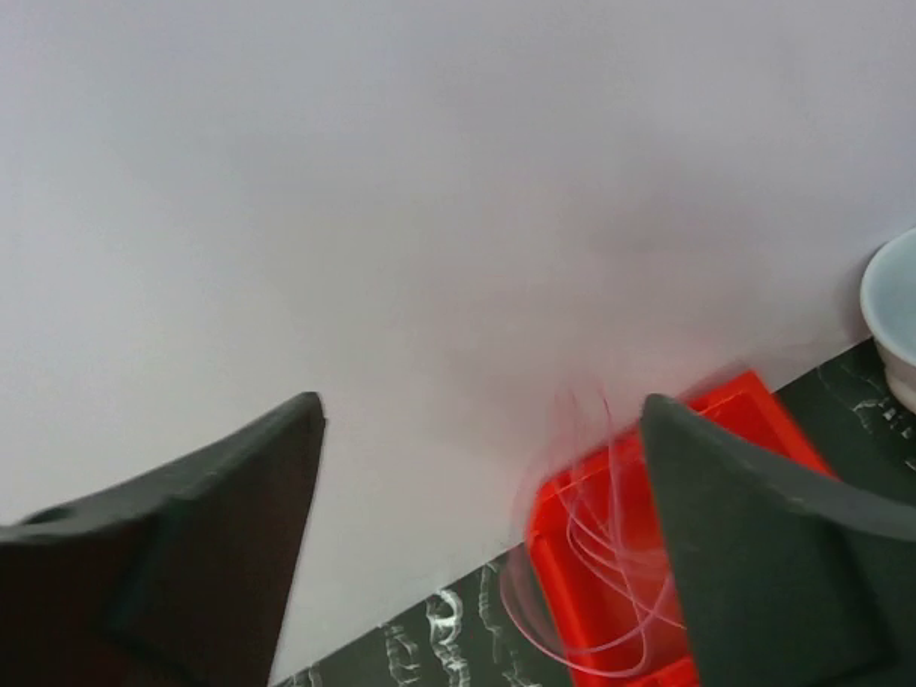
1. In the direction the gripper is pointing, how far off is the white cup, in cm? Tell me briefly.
Roughly 11.7 cm ahead of the tips.
